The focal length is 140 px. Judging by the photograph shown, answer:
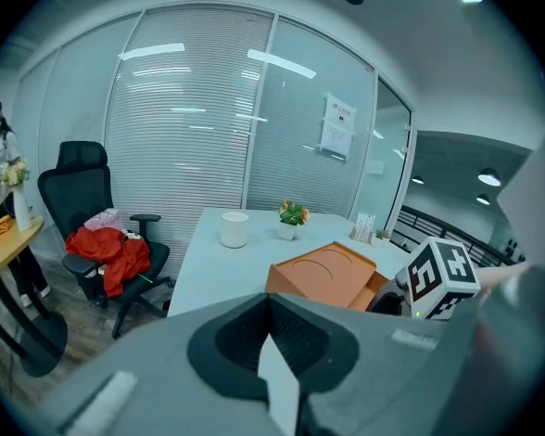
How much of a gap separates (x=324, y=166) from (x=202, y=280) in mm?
1131

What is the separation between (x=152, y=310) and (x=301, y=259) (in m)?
1.055

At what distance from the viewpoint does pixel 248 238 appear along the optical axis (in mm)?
487

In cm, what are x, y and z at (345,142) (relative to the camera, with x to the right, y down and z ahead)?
(61.1, -63.6, 103.5)

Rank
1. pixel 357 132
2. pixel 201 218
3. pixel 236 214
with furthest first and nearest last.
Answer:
pixel 357 132, pixel 201 218, pixel 236 214

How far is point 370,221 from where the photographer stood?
61.3cm

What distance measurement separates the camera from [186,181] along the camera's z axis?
0.820 meters

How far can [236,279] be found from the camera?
29.3 cm

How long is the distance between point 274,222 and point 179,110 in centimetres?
90.8

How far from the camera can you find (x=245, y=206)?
98.8 cm

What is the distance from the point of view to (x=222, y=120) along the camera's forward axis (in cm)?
75.7

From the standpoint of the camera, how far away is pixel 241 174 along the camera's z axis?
91.7 centimetres

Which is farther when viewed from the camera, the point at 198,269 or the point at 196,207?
the point at 196,207

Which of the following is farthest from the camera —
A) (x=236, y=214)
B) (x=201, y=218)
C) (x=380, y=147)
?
(x=380, y=147)

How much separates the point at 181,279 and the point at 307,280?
0.262 meters

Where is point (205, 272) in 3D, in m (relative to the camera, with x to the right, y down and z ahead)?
(-0.157, 0.127, 0.293)

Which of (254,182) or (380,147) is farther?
(380,147)

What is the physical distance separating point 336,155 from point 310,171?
28.8cm

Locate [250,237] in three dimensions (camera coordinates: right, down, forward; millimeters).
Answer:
(-78, 72, 494)

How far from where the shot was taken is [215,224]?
0.556 metres

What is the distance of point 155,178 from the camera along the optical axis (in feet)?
2.439

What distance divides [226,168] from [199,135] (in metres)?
0.272

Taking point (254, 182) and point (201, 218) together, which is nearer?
point (201, 218)
